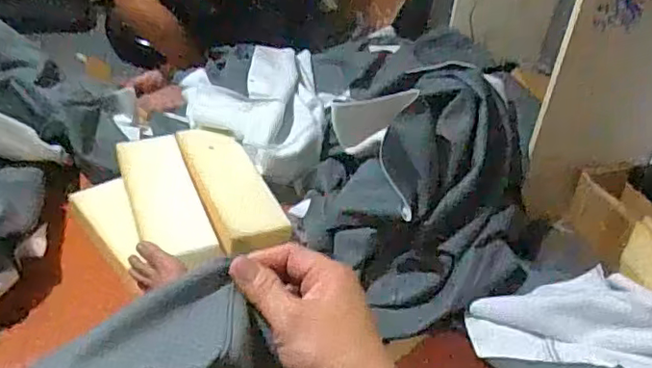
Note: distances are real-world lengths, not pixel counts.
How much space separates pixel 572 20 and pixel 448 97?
0.247 meters

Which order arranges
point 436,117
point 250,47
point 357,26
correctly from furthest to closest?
point 357,26 → point 250,47 → point 436,117

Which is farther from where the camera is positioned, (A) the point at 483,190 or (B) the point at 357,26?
(B) the point at 357,26

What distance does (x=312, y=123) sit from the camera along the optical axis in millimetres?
1204

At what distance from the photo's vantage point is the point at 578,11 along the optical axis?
1.014m

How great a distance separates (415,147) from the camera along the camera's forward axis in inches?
39.98

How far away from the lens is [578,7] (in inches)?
39.76

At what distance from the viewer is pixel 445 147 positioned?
1045 millimetres

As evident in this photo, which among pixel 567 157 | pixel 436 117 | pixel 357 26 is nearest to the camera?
pixel 436 117

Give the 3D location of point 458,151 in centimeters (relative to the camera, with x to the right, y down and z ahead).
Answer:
(23.7, -5.8, 105.9)

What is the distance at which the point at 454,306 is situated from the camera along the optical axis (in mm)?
1038

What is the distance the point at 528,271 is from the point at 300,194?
18.20 inches

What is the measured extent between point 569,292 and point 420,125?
36.5cm

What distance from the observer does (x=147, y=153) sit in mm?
1172

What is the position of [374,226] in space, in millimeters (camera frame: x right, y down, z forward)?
(87, 77, 1057)

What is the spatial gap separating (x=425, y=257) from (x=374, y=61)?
500mm

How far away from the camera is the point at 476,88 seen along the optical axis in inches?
43.12

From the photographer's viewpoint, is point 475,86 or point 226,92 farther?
point 226,92

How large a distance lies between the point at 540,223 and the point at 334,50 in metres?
0.603

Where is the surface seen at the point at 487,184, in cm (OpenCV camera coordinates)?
(29.6, 0.1, 108.7)

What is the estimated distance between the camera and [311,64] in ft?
4.529

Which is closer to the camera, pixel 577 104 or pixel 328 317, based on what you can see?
pixel 328 317

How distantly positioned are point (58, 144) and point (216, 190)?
35.7 cm
